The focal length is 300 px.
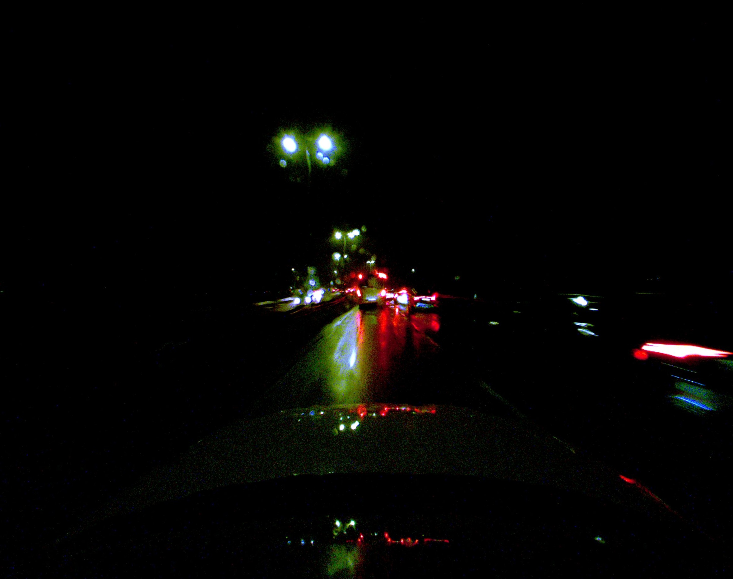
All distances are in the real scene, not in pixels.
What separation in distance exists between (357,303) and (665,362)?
24.5 metres

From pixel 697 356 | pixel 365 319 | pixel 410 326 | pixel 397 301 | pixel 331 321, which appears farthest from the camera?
pixel 397 301

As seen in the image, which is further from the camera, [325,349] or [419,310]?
[419,310]

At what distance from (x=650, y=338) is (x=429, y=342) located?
600cm

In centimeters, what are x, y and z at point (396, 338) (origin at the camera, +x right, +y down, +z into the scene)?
(100, 157, 989)

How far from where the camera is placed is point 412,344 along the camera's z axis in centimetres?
865

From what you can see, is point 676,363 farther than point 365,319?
No

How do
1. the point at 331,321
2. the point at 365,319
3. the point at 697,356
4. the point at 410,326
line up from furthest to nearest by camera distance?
the point at 365,319, the point at 331,321, the point at 410,326, the point at 697,356

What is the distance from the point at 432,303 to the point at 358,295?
830cm

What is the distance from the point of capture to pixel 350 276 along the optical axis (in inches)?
1319

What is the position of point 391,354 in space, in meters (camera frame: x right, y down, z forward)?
(0.61, 1.56, 7.34)

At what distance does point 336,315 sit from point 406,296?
16.1 m

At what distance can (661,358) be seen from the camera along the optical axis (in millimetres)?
3003

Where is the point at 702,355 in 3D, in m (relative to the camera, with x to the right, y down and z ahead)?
(3.20, 0.62, 2.81)

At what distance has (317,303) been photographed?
19814mm

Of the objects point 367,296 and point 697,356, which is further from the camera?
point 367,296

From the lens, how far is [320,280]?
1784 cm

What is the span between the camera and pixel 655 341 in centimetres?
305

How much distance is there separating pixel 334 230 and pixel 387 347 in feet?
35.8

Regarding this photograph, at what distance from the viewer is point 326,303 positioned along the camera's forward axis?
68.1ft

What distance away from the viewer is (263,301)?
40.8 metres

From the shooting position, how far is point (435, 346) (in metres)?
8.21

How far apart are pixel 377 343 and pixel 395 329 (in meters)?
3.18
